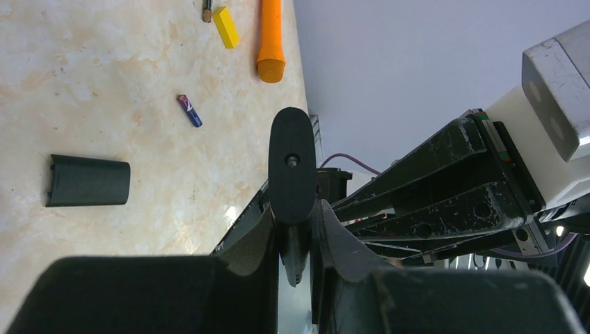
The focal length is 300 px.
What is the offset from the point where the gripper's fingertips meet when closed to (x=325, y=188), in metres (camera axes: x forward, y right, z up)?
(0.404, 0.048, -0.019)

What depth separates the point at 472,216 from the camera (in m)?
0.147

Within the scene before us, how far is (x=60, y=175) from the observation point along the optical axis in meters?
0.223

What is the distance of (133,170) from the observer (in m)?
0.291

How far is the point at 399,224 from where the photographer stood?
0.564 ft

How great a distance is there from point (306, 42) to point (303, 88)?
11.9 centimetres

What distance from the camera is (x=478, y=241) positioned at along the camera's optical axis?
173 millimetres

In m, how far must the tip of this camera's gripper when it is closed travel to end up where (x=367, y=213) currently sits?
0.063

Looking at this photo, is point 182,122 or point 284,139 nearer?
point 284,139

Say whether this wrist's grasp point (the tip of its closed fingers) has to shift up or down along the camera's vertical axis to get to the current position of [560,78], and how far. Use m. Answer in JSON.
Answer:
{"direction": "up", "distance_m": 0.051}

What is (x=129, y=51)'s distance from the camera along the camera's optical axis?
11.13 inches

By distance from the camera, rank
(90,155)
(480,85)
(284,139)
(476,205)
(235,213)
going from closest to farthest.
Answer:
(284,139)
(476,205)
(90,155)
(235,213)
(480,85)

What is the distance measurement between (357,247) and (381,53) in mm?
726

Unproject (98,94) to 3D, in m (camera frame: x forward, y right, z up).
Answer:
(0.256, -0.173, 0.062)

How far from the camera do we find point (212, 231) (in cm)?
41.8

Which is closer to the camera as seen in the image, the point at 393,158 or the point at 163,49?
the point at 163,49

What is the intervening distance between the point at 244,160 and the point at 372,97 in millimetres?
446

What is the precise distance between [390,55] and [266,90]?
0.353 m

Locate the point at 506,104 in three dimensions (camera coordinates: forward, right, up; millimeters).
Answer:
(154, 107, 33)

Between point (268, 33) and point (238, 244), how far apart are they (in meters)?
0.486

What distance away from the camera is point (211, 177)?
40.9 cm

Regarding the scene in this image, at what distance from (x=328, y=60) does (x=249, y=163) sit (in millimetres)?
413

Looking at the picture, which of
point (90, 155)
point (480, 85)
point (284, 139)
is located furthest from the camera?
point (480, 85)

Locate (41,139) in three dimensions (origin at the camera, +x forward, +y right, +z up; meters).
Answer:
(0.217, -0.189, 0.020)

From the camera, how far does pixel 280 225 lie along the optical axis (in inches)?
3.53

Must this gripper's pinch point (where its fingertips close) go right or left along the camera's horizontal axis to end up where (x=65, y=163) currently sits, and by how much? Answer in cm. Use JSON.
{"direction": "left", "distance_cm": 18.0}

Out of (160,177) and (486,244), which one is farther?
(160,177)
